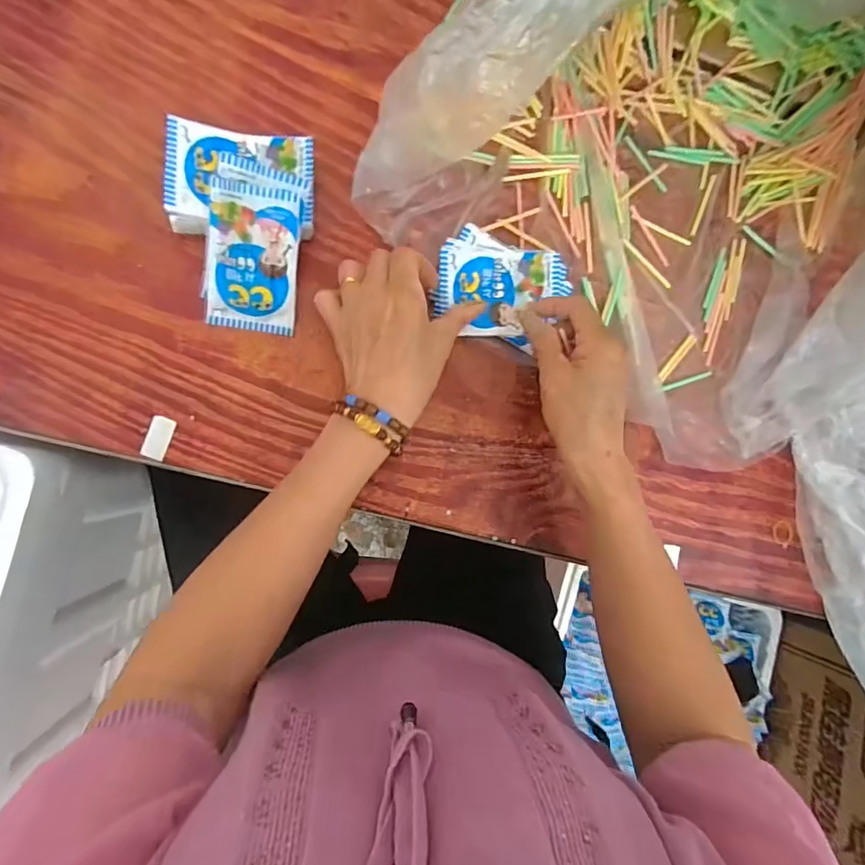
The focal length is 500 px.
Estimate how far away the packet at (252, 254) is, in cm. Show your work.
Opposite edges: (256, 185), (247, 330)
Actual size ≈ 11.0 cm
Size in the image = √((256 - 247)² + (330 - 185)²) = 145 px
Depth = focal length · actual size / size in the image = 500 · 11.0 / 145 = 37.9 cm
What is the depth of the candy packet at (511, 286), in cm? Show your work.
Opposite edges: (439, 249), (571, 294)
Actual size ≈ 11.5 cm
Size in the image = √((571 - 439)² + (294 - 249)²) = 139 px
Depth = focal length · actual size / size in the image = 500 · 11.5 / 139 = 41.4 cm
